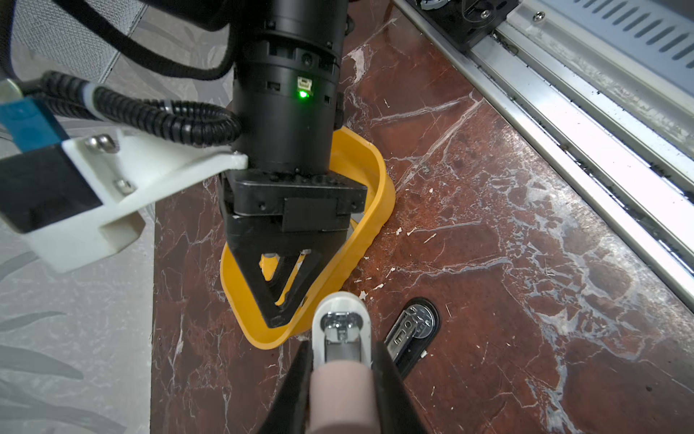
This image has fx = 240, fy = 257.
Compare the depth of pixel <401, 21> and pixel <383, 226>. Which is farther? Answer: pixel <401, 21>
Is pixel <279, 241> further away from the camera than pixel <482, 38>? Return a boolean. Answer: false
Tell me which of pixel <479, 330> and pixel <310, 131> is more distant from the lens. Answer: pixel <479, 330>
